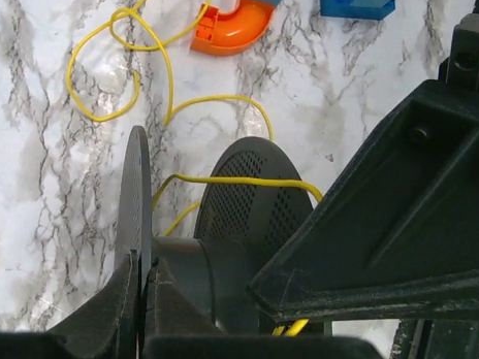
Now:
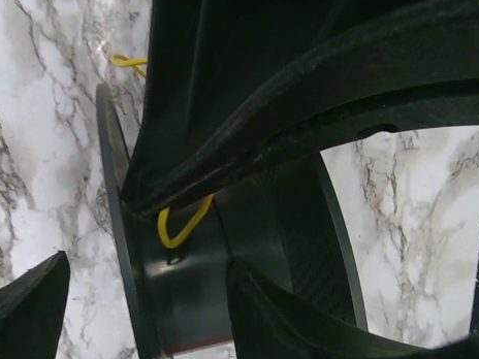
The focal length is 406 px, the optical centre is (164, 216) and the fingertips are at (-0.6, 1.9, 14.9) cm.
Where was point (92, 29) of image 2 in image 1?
[93, 179]
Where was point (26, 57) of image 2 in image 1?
[29, 180]
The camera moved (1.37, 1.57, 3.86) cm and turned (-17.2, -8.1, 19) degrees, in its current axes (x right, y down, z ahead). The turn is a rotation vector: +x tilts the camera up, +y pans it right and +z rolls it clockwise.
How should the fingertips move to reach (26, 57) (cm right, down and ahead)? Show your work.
Match in image 1: (29, 180)
Lens distortion: small
Corrected for the turn = (29, 180) rotated by (17.2, 8.1, -19) degrees = (59, 95)
Disparity in y = 95 - 57 = 38 px
Pixels from centre = 95 - 216 = -121 px
Depth = (focal length · move down - pixels from centre · move ahead) / disparity = (406 · 1.57 - (-121) · 3.86) / 38 = (637.42 - (-467.06)) / 38 = 1104.48 / 38 = 29.1 cm
Right of the camera ≈ -10.1 cm
Down from the camera ≈ -11.6 cm
Offset = (right, down, depth) - fingertips = (-10.1, -11.6, 29.1) - (-0.6, 1.9, 14.9) = (-9.5, -13.5, 14.2) cm
Between the fingers? no
